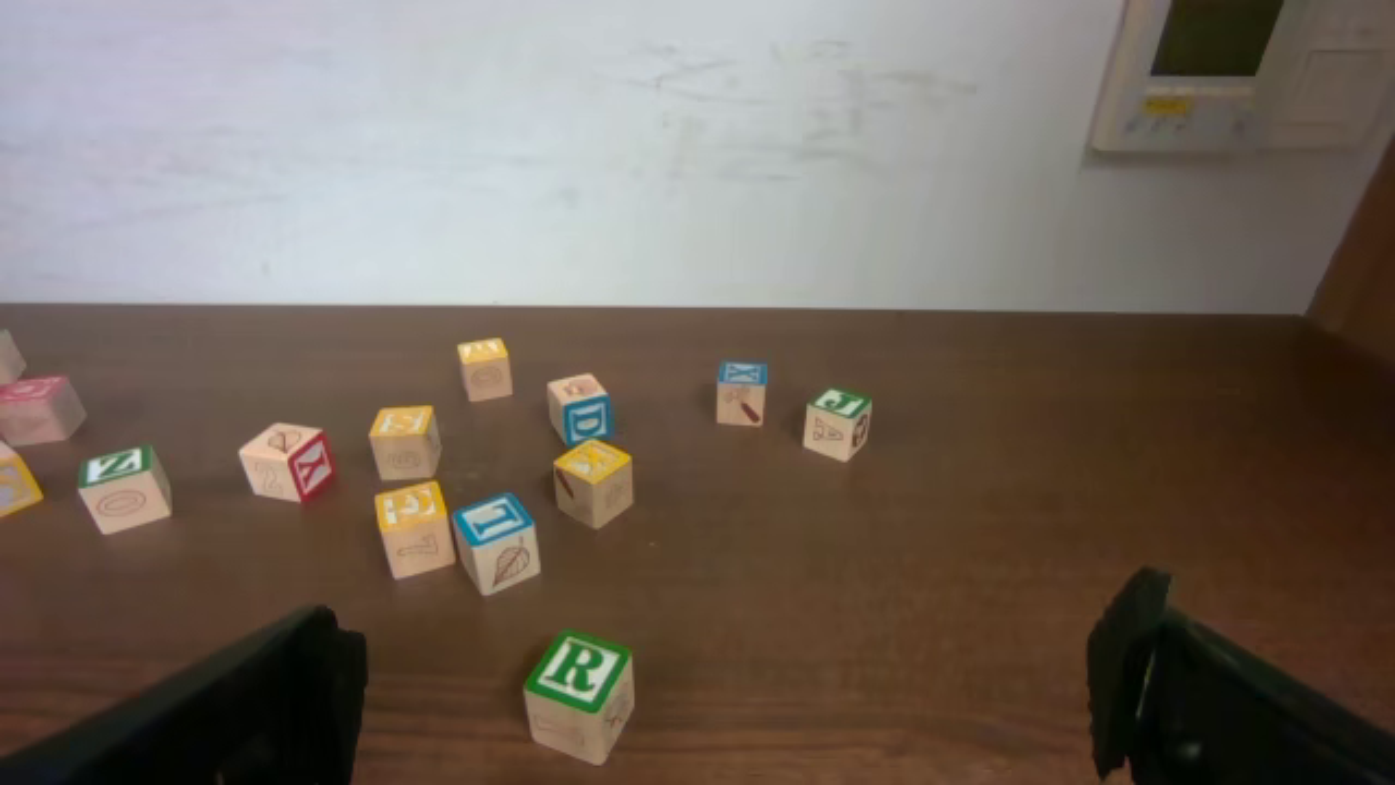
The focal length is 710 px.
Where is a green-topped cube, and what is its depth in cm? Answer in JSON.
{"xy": [578, 690], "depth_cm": 25.0}
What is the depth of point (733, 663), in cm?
29.7
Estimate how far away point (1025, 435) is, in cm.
45.6
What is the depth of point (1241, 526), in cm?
37.8
